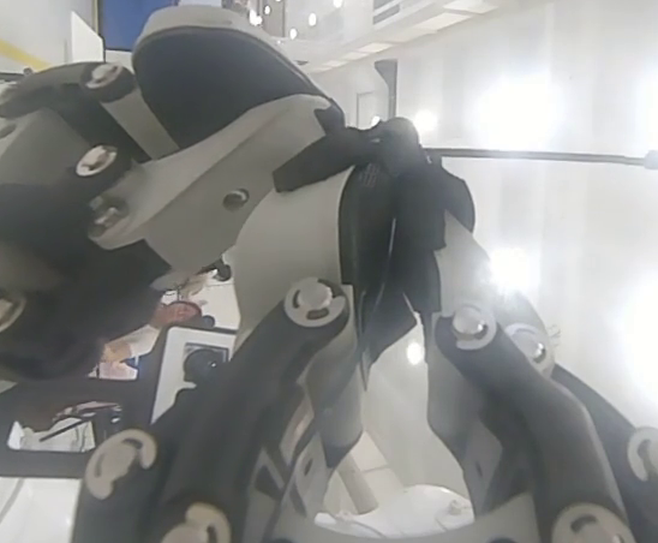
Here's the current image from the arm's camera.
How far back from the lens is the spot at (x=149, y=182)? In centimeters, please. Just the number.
12.1
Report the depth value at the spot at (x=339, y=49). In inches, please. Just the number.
255.3
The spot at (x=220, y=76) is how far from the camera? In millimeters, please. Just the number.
120
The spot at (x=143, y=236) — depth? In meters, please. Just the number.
0.118
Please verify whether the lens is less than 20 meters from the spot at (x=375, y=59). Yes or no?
yes
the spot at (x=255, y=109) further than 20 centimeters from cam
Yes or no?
no
